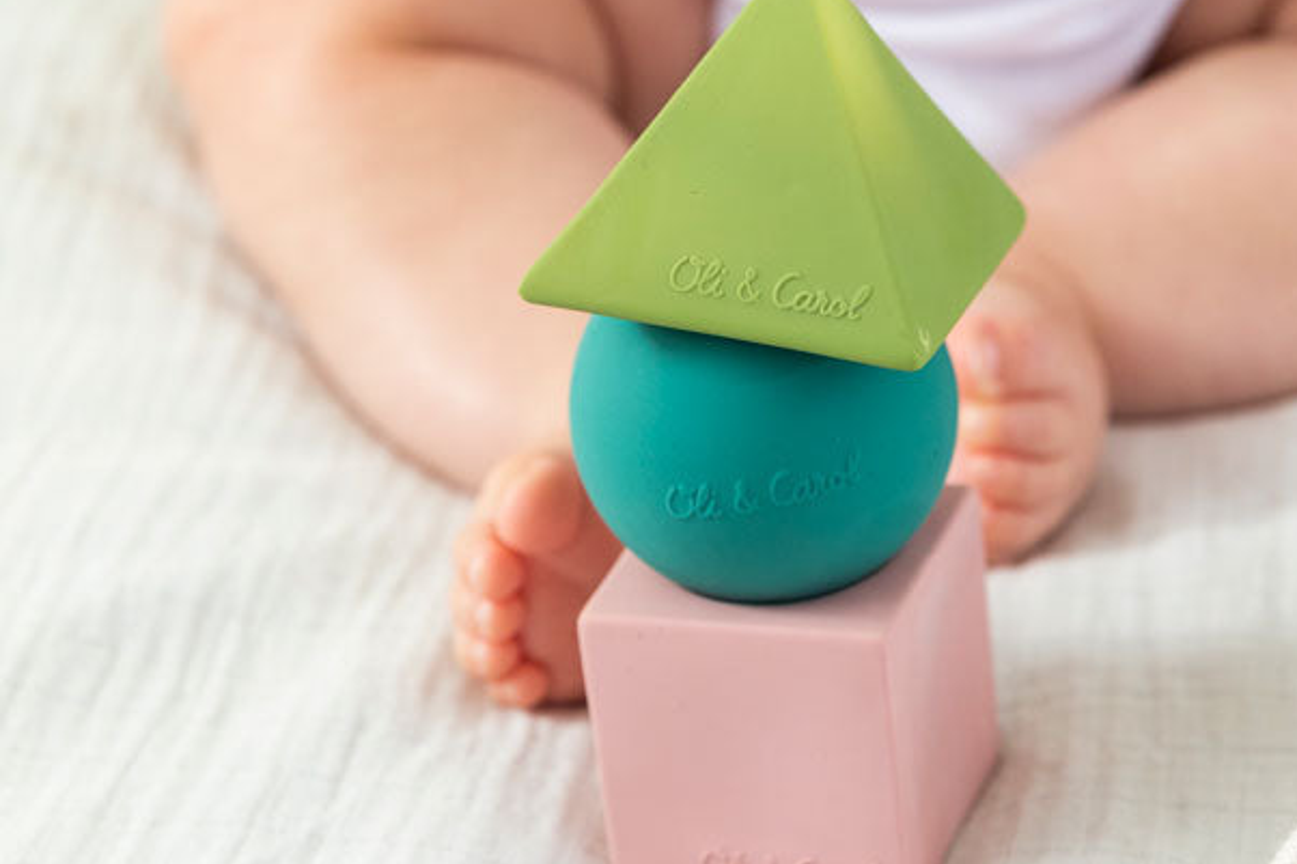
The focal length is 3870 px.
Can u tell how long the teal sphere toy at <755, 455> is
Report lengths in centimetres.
5.5 centimeters
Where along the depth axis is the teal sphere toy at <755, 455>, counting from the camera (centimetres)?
56.4 centimeters
